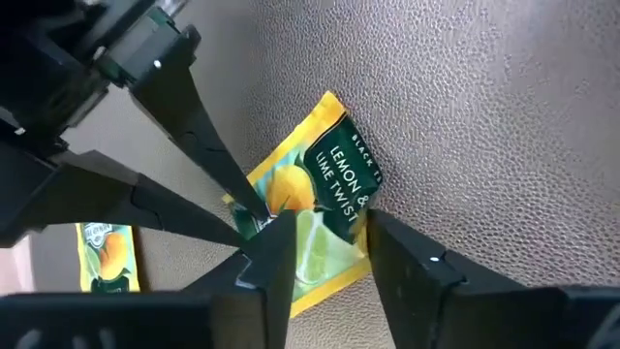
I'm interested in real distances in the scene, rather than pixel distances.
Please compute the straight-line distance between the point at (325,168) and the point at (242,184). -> about 34 mm
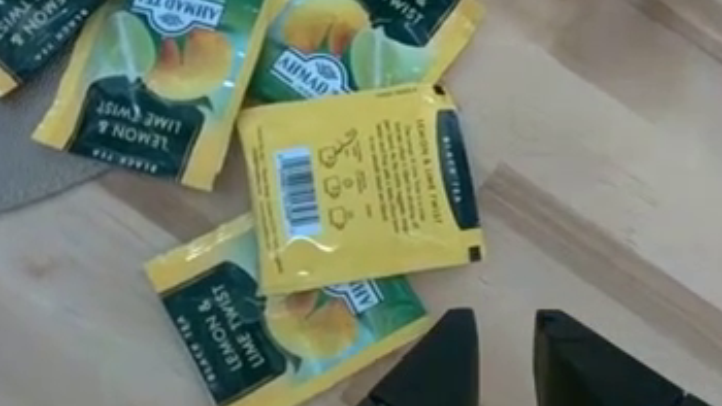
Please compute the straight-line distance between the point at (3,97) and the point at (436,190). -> about 150 mm
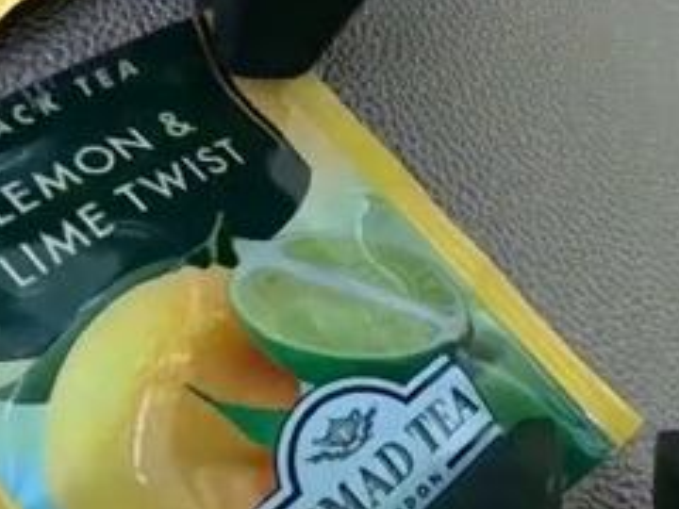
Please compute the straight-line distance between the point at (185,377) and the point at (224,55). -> about 41 mm
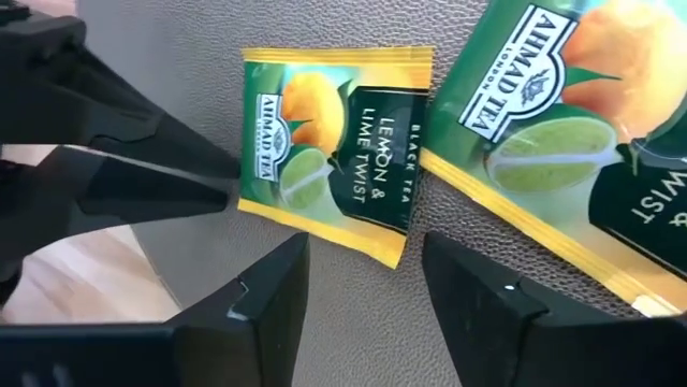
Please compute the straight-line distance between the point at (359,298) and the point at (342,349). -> about 22 mm
